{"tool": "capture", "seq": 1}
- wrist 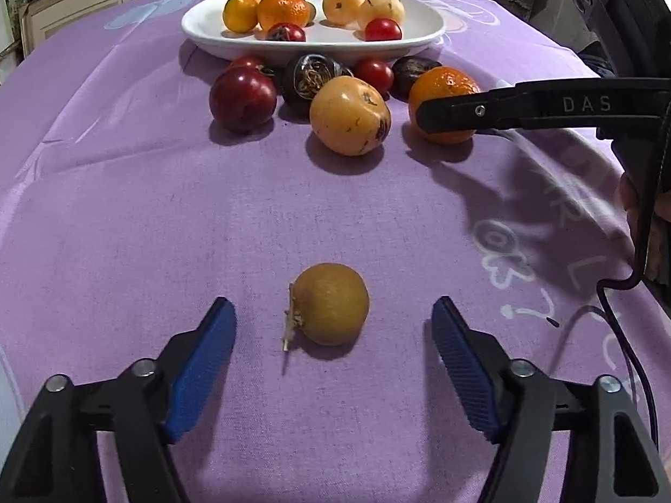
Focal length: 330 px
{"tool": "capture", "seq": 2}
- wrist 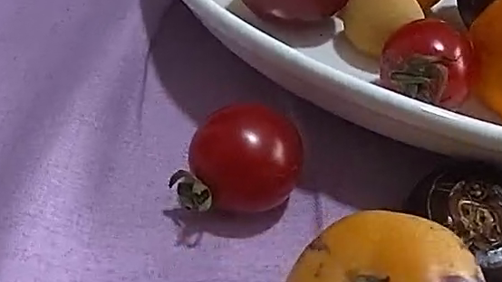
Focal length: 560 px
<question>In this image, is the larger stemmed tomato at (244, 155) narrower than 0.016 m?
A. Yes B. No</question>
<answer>B</answer>
